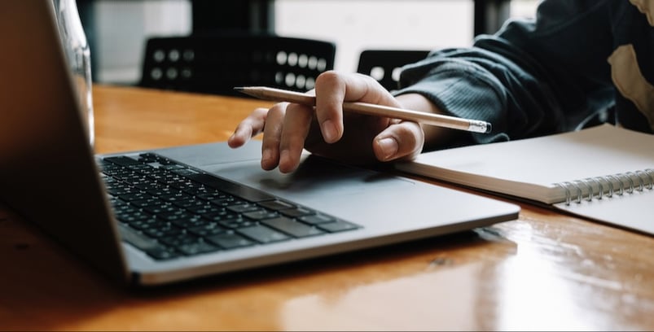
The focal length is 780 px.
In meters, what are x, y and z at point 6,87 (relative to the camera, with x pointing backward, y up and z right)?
(-0.48, 0.05, -0.20)

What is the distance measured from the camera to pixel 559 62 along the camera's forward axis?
3.54 feet

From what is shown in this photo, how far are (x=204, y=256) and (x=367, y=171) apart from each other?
27 cm

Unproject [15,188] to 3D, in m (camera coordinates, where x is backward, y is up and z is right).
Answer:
(-0.55, -0.02, -0.22)

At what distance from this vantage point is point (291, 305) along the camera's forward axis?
41 centimetres

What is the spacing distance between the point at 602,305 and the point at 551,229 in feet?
0.48

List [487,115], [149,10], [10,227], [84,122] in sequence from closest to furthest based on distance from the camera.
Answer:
[84,122], [10,227], [487,115], [149,10]

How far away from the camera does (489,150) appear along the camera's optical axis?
2.46 feet

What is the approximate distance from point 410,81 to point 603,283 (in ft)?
1.98

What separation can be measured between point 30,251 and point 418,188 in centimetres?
28

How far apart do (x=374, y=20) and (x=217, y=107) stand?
1.77 metres

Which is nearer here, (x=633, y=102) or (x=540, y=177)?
(x=540, y=177)

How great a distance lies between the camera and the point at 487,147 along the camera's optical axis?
76cm

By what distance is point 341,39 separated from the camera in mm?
3141

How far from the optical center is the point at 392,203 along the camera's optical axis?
1.77 feet

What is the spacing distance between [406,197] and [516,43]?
602 mm

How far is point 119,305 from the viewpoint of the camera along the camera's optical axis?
0.41m

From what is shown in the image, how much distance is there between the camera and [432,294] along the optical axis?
422 mm

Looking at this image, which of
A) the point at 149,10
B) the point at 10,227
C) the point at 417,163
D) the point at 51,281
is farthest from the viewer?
the point at 149,10

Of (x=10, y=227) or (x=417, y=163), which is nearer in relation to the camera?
(x=10, y=227)

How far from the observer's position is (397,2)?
2.83m

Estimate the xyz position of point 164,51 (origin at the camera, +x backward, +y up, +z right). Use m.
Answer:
(-1.74, 0.26, -0.36)

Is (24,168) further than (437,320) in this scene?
Yes
